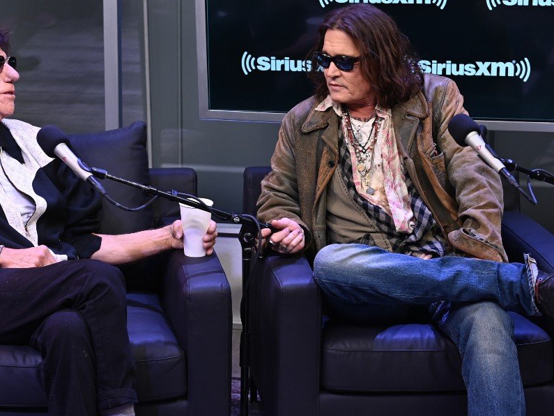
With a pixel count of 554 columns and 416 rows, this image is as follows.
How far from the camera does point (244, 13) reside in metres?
3.63

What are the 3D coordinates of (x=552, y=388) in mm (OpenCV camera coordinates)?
(761, 498, 2896)

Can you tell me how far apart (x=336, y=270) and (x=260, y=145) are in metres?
1.36

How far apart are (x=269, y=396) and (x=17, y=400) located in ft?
2.31

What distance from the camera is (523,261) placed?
10.4ft

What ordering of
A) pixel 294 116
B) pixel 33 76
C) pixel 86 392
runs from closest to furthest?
pixel 86 392, pixel 294 116, pixel 33 76

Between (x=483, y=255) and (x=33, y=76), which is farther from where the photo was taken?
(x=33, y=76)

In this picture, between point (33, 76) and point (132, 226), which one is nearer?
point (132, 226)

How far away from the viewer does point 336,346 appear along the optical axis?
2816 mm

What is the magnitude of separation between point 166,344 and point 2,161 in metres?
0.77

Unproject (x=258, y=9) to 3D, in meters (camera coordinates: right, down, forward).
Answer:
(-0.07, -0.70, 3.62)

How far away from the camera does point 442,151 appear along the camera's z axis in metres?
3.16

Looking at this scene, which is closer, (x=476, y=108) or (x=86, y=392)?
(x=86, y=392)

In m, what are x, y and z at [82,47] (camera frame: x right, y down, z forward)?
(-0.79, -0.65, 4.14)

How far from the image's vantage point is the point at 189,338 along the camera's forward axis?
2762 mm

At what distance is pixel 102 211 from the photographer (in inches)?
127

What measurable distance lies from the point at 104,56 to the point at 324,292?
4.81 ft

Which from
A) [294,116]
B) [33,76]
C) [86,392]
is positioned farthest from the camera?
[33,76]

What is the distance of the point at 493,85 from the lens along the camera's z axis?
3.62 m

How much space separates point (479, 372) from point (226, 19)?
1595mm

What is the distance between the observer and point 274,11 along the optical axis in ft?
11.9

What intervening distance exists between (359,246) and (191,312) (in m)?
0.51

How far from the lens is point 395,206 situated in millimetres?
3116
